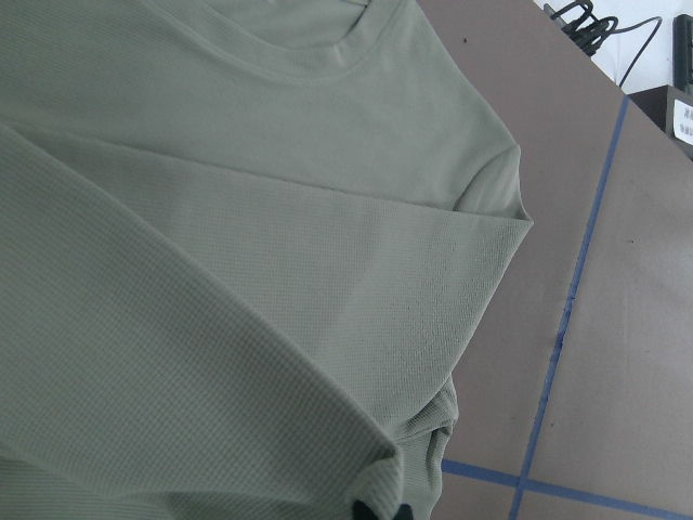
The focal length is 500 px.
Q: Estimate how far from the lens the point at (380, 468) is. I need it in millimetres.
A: 160 mm
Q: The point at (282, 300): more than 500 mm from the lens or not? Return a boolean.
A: false
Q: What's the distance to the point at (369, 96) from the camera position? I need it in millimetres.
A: 354 mm
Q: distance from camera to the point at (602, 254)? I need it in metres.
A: 0.506 m
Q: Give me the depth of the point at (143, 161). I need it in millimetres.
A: 274 mm
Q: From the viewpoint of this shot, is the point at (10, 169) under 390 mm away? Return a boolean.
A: true
